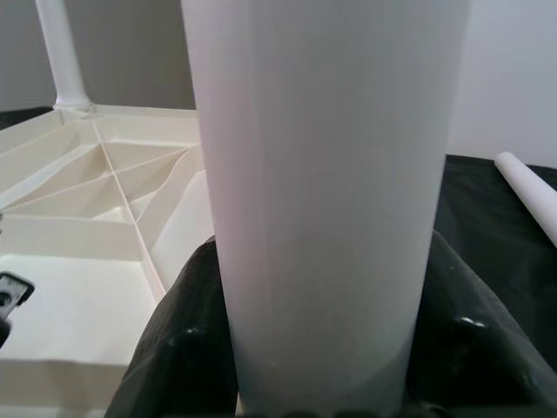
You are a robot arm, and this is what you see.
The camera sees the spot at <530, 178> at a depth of 36 centimeters.
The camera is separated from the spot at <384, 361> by 6 centimeters.
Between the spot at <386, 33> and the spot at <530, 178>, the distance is 40 centimeters.
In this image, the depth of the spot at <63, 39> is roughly 45 centimeters.
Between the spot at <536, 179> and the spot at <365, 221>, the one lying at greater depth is the spot at <536, 179>.
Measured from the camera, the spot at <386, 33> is 5 centimeters away.
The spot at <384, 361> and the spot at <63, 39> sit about 55 centimeters from each other.
